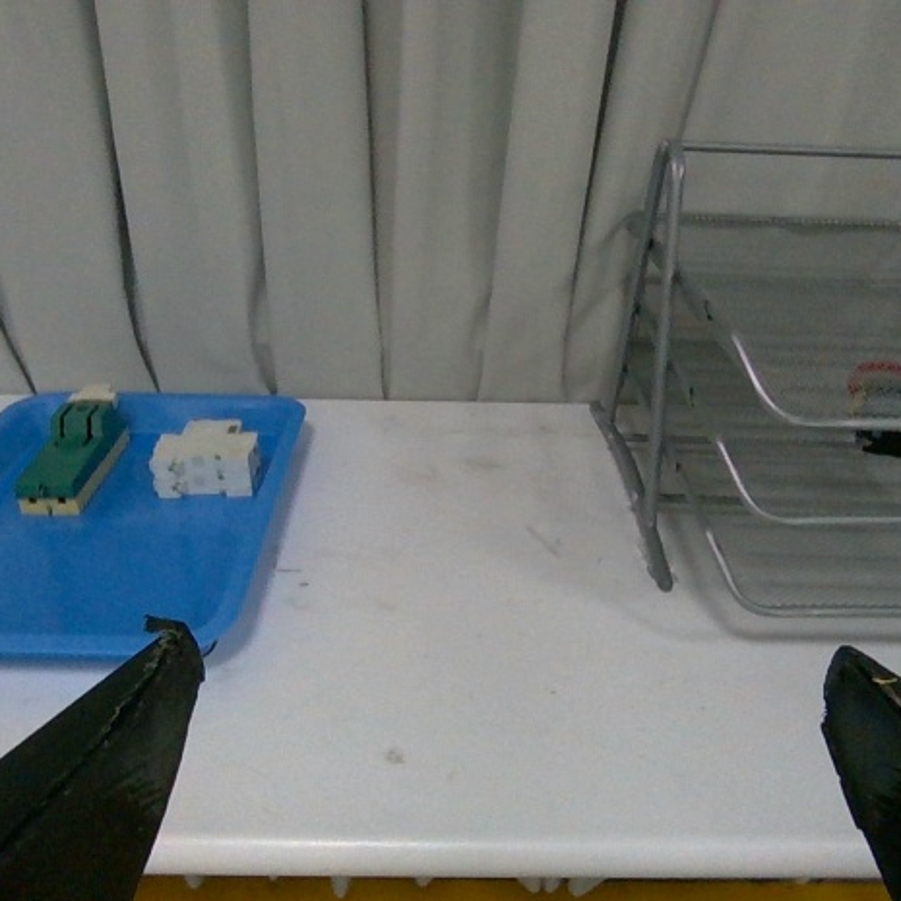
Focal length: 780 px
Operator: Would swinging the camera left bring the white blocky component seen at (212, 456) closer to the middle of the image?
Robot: yes
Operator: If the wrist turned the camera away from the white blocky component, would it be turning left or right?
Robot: right
